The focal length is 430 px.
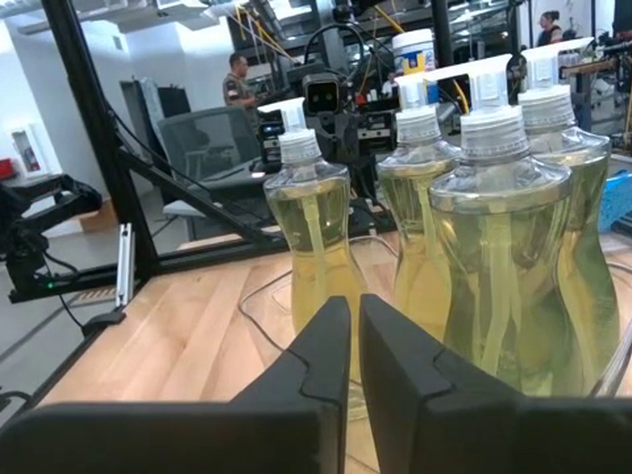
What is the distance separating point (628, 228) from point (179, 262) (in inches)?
27.56

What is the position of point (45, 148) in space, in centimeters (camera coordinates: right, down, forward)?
(-314.1, -103.2, 490.6)

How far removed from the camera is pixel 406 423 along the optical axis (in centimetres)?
6.7

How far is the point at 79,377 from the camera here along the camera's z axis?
1.640 feet

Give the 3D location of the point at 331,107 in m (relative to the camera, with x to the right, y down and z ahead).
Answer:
(0.021, -0.176, 0.581)

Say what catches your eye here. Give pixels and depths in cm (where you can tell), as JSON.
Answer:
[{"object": "bottles", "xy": [490, 225], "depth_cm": 18.1}, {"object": "person", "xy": [237, 73]}]

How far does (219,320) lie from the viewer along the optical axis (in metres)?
0.566

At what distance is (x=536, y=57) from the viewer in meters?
0.230

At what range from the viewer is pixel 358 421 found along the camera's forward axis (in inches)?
13.61

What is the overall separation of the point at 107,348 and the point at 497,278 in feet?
1.737

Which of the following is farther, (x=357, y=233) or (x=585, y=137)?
(x=357, y=233)

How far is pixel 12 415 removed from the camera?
0.435m

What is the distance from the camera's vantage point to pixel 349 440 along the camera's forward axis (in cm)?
32.9

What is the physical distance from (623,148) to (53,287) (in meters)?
4.921

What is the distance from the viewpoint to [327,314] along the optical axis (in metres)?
0.091

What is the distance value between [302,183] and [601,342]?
20.1 centimetres

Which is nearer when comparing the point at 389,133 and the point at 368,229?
the point at 389,133
